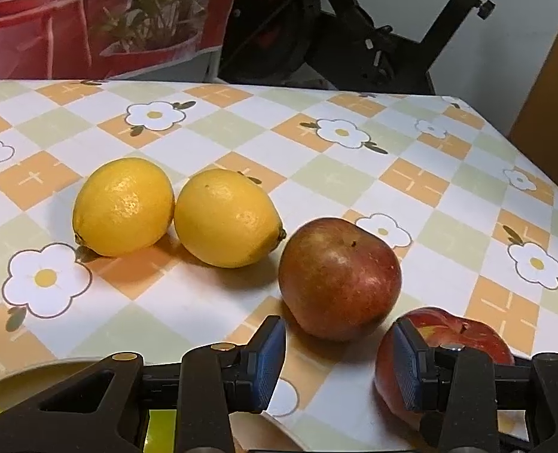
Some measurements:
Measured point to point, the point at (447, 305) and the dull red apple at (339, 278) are 11.2 cm apart.
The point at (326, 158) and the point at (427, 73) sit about 90.4 cm from each other.
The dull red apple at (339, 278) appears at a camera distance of 21.4 cm.
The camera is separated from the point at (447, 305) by 28.2 cm.
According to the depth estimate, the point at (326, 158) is 39.2 cm from the camera.
